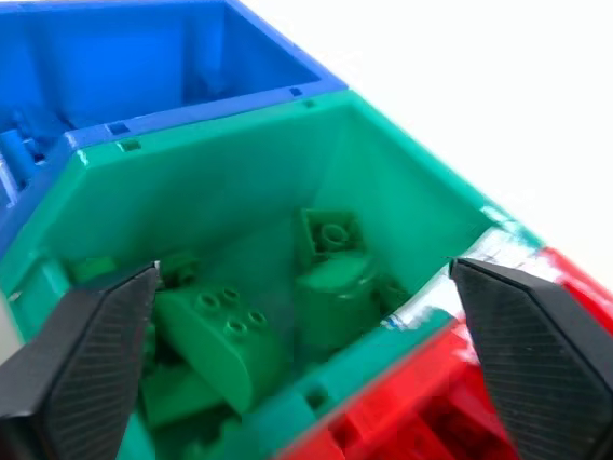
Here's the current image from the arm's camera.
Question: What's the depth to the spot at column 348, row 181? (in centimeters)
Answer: The camera is 24.0 centimetres from the spot at column 348, row 181.

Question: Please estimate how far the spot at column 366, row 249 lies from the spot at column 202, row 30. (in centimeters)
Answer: roughly 17.5 centimetres

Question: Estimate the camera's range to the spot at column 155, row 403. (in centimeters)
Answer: It's about 14.9 centimetres away.

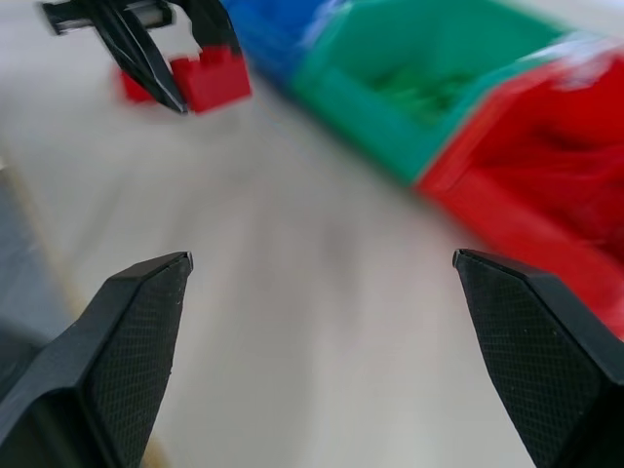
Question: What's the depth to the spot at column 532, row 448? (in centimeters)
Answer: The camera is 6.8 centimetres from the spot at column 532, row 448.

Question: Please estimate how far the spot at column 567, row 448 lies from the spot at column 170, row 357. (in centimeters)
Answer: roughly 7.8 centimetres

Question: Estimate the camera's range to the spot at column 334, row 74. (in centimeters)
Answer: It's about 27.2 centimetres away.

